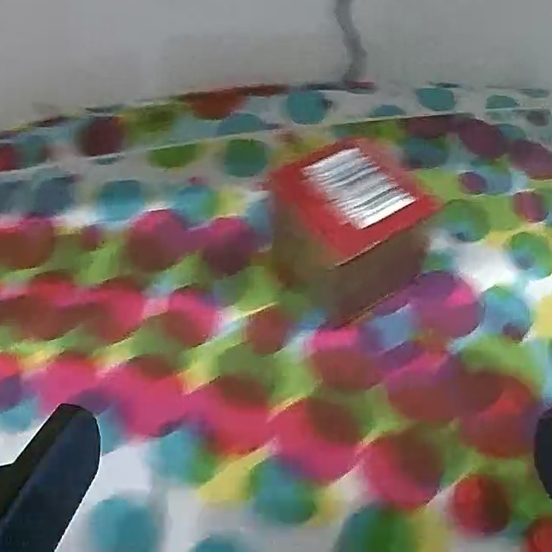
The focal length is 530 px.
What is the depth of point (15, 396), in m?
0.168
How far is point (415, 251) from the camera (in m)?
0.185
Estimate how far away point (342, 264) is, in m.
0.160
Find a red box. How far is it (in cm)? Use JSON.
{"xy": [350, 215], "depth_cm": 16.7}
